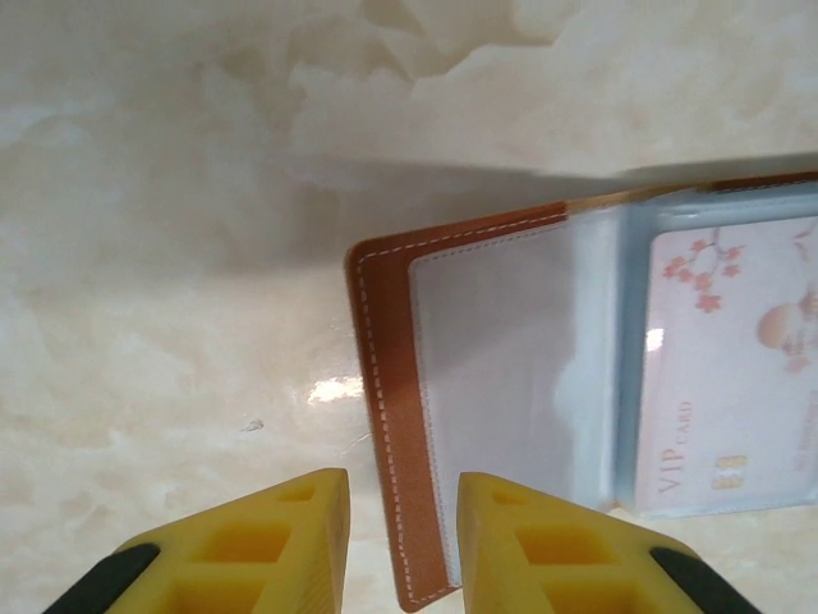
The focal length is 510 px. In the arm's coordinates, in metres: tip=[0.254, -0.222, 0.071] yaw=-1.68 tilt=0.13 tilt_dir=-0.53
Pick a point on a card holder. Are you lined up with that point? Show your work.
Card holder: pixel (381, 384)
Spot straight below the gripper: (395, 378)
Offset right in the image ≈ -0.004 m
Offset up in the image ≈ -0.002 m
Image right, in the arm's axes = (cos(yaw), sin(yaw)) = (cos(-1.68), sin(-1.68)) = (-0.109, -0.994)
Image up, in the arm's axes = (-sin(yaw), cos(yaw)) = (0.994, -0.109)
Move = offset right × image right + offset up × image up = -0.004 × (-0.109, -0.994) + (-0.002) × (0.994, -0.109) = (-0.002, 0.004) m
Goal = tip + move = (0.254, -0.222) + (-0.002, 0.004) = (0.252, -0.218) m
Length of the move = √((-0.002)² + 0.004²) = 0.004 m
Lined up (within 0.02 m)? 0.004 < 0.02, so yes
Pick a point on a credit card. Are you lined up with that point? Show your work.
Credit card: pixel (735, 371)
Spot straight below the gripper: (395, 378)
Offset right in the image ≈ 0.094 m
Offset up in the image ≈ 0.003 m
Image right, in the arm's axes = (cos(yaw), sin(yaw)) = (cos(-1.68), sin(-1.68)) = (-0.109, -0.994)
Image up, in the arm's axes = (-sin(yaw), cos(yaw)) = (0.994, -0.109)
Move = offset right × image right + offset up × image up = 0.094 × (-0.109, -0.994) + 0.003 × (0.994, -0.109) = (-0.007, -0.094) m
Goal = tip + move = (0.254, -0.222) + (-0.007, -0.094) = (0.247, -0.316) m
Length of the move = √((-0.007)² + (-0.094)²) = 0.094 m
Lined up (within 0.02 m)? 0.094 ≥ 0.02, so no
